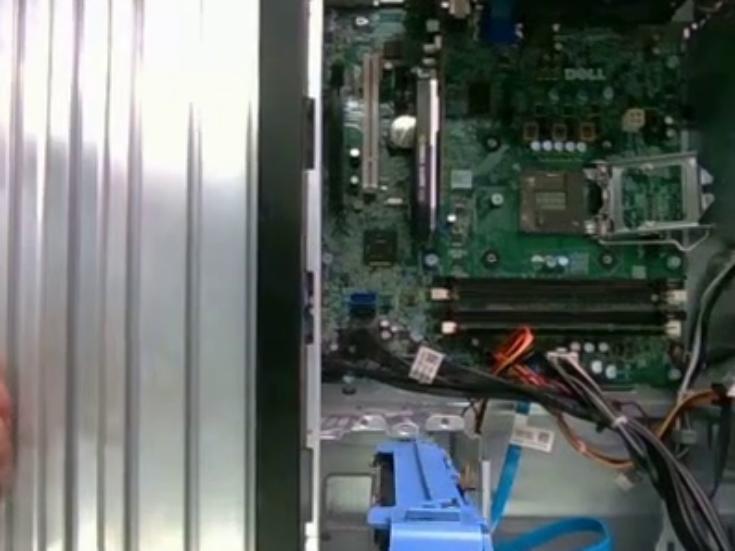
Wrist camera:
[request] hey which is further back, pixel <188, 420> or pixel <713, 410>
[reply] Pixel <188, 420>
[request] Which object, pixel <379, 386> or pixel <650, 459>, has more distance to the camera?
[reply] Pixel <379, 386>
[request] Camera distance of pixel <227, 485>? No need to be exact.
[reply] Approx. 473 millimeters
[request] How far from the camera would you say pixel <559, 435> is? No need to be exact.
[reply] Approx. 476 millimeters
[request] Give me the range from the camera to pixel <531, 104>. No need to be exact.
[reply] Approx. 485 millimeters
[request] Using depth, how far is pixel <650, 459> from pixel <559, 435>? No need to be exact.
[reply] Approx. 89 millimeters
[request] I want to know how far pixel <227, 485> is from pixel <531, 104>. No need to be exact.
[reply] Approx. 316 millimeters
